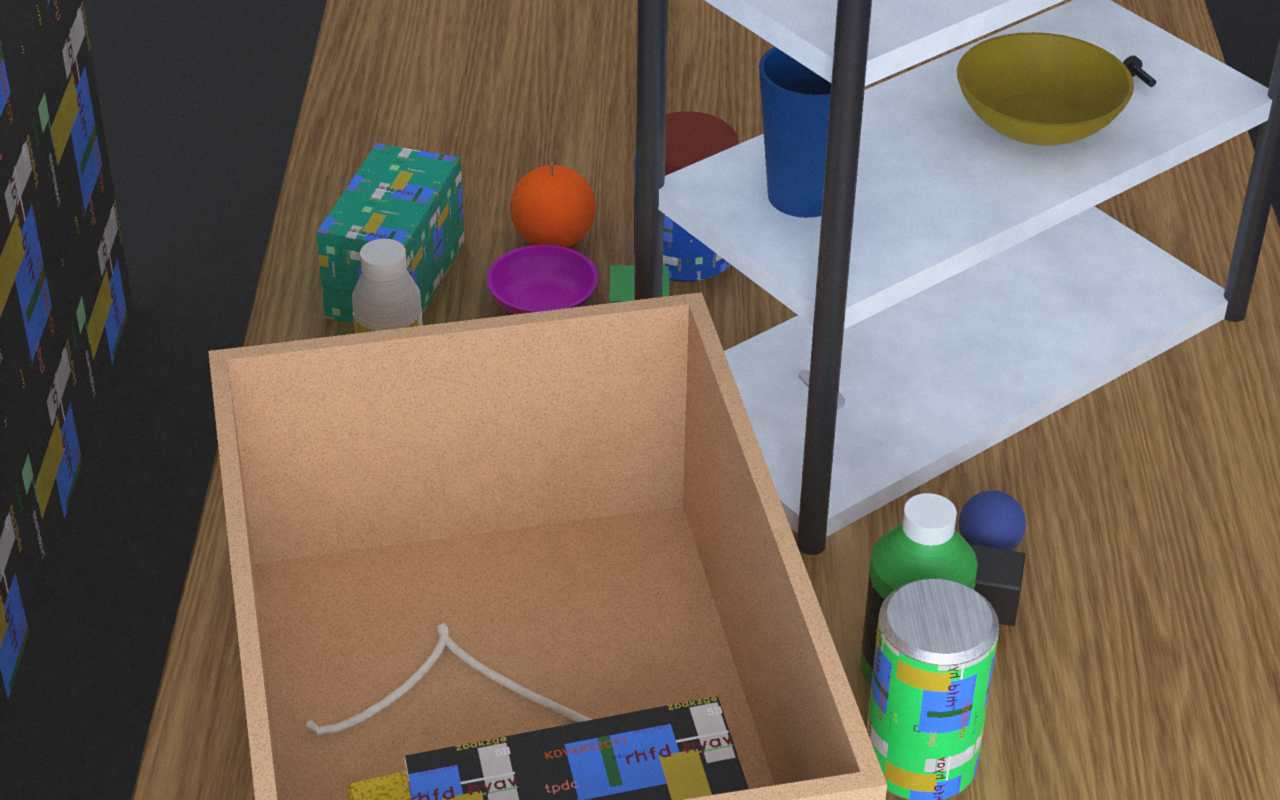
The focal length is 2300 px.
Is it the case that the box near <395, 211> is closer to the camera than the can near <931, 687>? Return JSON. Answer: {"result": false}
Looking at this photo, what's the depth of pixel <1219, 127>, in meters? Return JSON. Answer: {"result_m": 1.53}
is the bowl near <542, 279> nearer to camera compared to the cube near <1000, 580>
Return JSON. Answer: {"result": false}
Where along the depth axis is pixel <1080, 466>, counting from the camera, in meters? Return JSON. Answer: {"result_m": 1.55}
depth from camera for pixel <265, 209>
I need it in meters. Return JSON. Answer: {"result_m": 2.80}
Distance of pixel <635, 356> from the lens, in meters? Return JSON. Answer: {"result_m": 1.42}
